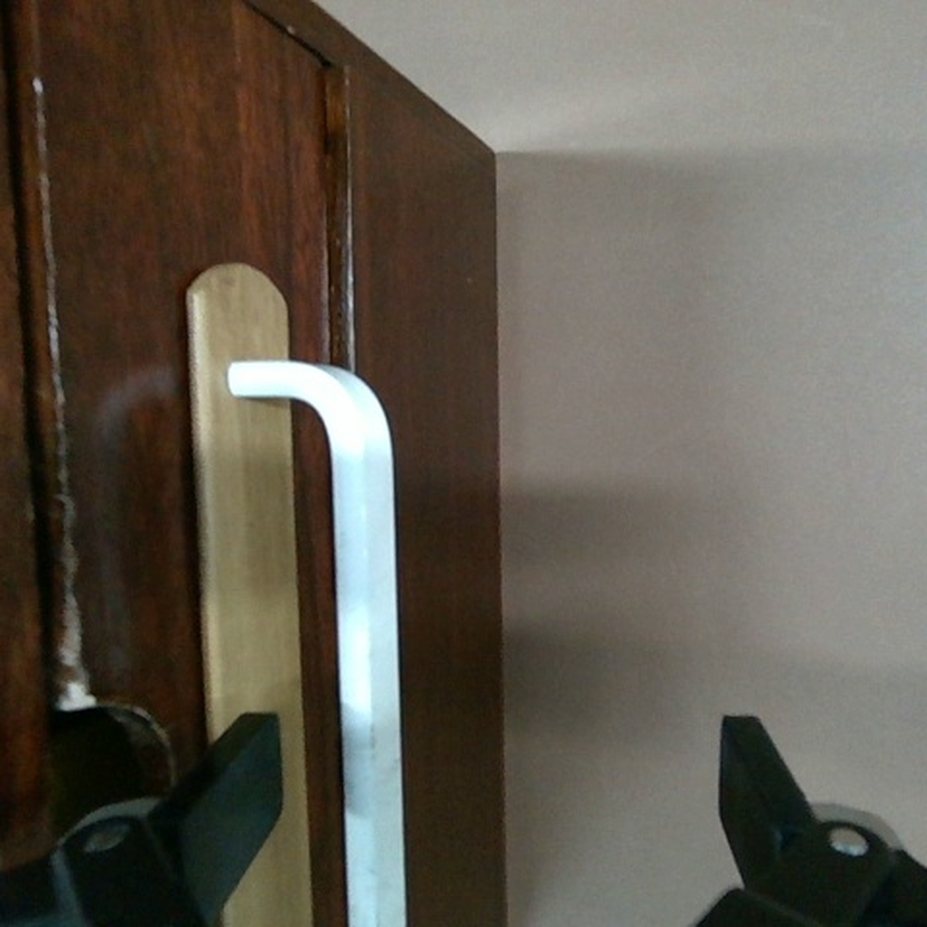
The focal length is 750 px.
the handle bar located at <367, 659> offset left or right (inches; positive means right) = -1.0
